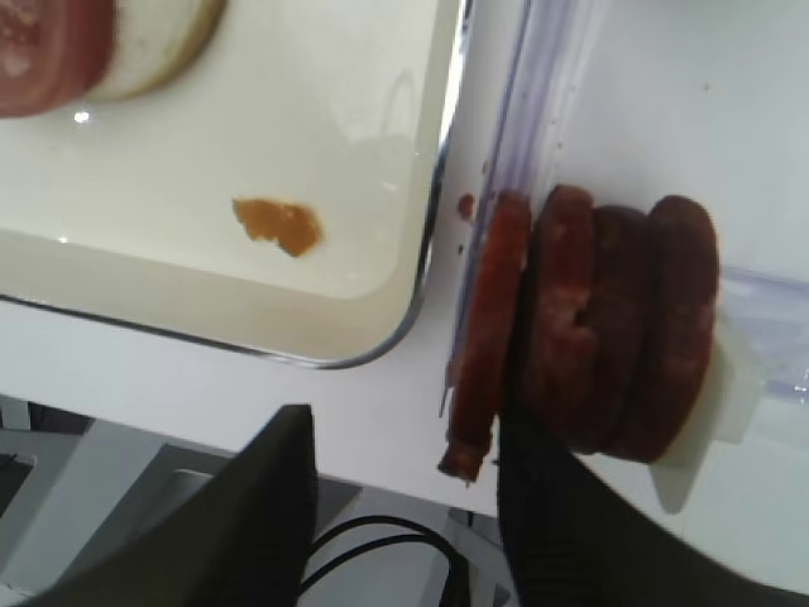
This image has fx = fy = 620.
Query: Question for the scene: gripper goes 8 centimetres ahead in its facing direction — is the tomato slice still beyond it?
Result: no
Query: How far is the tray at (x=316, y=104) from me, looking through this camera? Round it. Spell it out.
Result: seventeen centimetres
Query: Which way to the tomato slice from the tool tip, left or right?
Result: left
